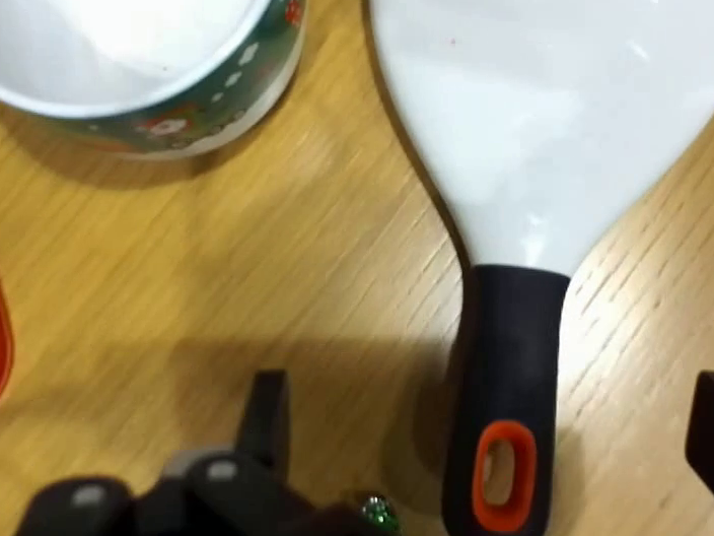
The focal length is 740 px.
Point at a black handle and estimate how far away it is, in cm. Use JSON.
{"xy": [510, 353], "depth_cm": 25.8}
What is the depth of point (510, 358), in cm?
25.8
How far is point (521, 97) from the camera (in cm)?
27.7
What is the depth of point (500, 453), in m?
0.26
